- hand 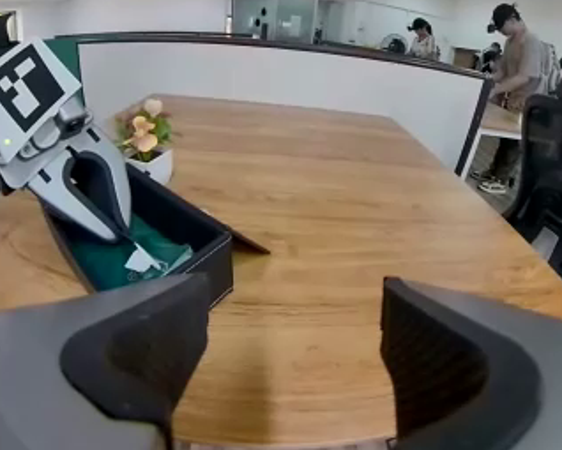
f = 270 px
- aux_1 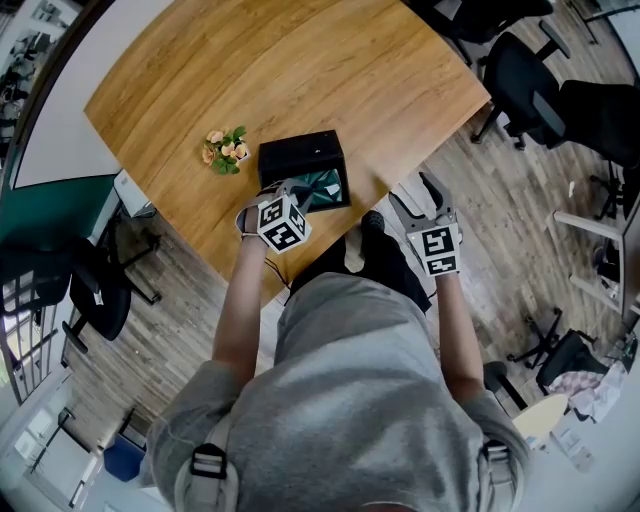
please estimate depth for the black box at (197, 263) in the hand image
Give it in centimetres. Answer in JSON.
{"estimate_cm": 24.0}

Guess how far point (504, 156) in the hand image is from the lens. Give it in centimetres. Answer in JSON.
{"estimate_cm": 212.8}

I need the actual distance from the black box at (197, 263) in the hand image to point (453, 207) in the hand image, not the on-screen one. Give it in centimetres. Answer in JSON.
{"estimate_cm": 50.9}

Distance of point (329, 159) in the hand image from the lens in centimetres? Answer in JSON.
{"estimate_cm": 63.0}

